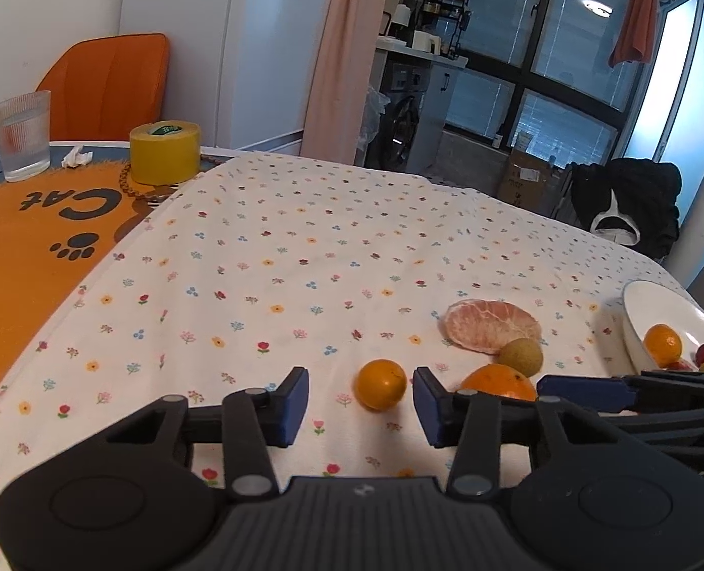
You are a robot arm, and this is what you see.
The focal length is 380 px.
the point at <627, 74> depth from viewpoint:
174 centimetres
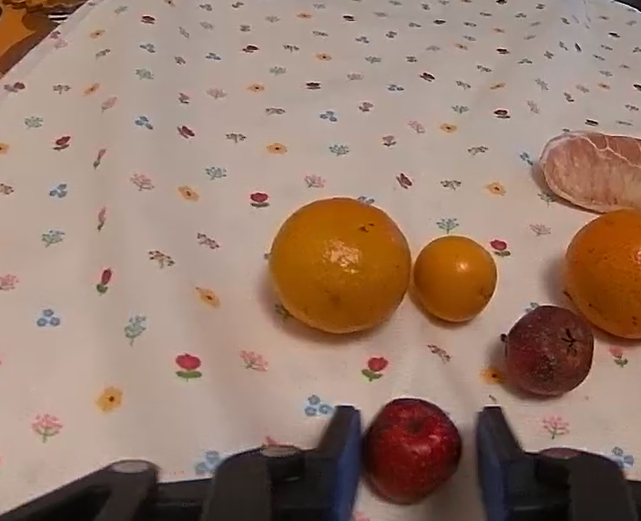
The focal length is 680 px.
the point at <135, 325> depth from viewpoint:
18 centimetres
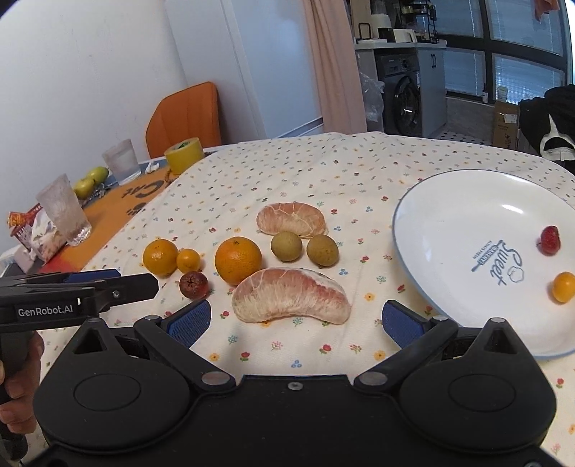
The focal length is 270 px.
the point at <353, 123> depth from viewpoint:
118 centimetres
